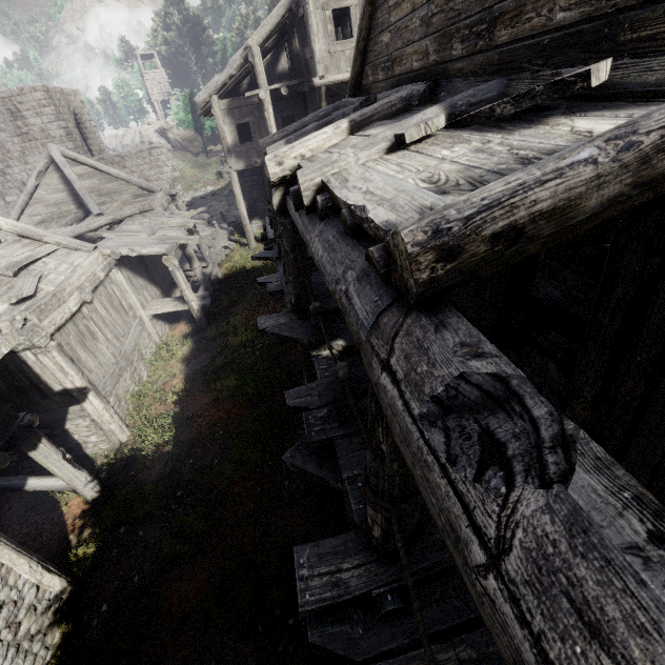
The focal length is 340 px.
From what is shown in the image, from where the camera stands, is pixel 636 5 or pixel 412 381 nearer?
pixel 412 381

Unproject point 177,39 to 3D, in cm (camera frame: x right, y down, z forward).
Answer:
(-2439, -4612, 5310)

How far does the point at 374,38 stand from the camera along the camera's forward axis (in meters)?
6.50

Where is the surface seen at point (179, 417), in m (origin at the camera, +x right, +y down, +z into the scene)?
(-4.71, 2.61, 10.39)

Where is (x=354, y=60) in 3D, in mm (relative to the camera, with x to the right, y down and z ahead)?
(483, -6017, 7448)

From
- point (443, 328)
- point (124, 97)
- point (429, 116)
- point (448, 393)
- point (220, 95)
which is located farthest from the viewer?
point (124, 97)

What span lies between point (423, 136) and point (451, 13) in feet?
6.83

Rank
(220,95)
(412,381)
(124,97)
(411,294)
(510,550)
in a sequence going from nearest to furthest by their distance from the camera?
(510,550) < (412,381) < (411,294) < (220,95) < (124,97)

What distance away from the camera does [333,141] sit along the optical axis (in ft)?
16.1

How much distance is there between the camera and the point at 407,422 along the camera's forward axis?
139cm

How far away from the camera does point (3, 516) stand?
10.00m

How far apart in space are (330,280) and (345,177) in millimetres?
1103

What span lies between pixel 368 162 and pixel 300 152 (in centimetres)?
192

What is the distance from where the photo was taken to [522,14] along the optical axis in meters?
3.12

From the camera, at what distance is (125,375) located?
11.9 m

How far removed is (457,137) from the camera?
117 inches

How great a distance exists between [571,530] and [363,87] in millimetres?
9296

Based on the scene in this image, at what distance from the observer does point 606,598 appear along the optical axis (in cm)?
70

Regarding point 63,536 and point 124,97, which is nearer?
point 63,536

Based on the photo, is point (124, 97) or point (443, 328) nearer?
point (443, 328)

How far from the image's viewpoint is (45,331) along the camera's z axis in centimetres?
903

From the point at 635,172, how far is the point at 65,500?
12936mm

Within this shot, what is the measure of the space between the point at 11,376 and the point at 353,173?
10.9 m
